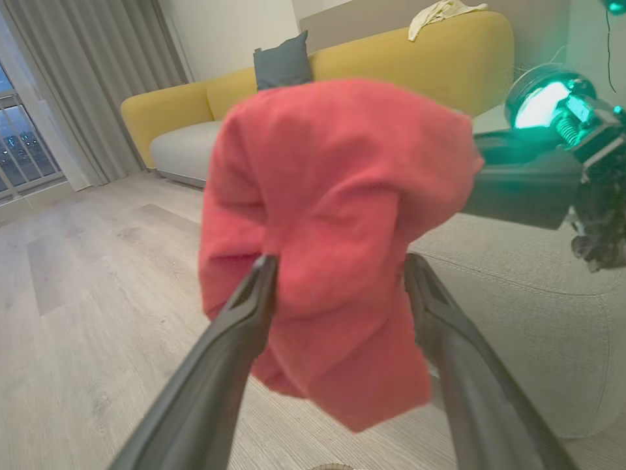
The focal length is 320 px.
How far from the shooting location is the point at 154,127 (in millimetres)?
2621

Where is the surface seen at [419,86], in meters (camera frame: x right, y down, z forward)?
(0.470, -0.662, 1.357)

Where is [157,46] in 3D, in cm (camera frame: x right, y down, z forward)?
(-156.3, -189.6, 328.9)

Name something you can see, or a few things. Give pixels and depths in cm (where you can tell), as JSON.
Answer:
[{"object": "hanging cloth", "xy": [332, 222]}, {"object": "yellow sofa", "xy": [392, 58], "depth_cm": 140.5}]

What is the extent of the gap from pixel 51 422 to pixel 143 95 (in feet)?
7.96

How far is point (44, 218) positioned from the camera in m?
2.56

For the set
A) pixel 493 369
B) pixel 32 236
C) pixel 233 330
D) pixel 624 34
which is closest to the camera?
pixel 493 369

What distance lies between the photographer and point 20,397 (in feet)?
2.98

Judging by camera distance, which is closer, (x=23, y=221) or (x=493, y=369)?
(x=493, y=369)

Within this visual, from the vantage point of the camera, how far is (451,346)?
0.07 m

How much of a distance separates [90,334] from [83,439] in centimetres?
42.3

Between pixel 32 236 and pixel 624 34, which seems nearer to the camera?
pixel 624 34

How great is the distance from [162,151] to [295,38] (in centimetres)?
126.7

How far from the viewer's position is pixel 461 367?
0.218ft

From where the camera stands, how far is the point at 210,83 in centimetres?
266.3

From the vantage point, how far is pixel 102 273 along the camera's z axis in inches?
57.33

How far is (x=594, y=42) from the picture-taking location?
1.17 metres

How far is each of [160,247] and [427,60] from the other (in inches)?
57.26
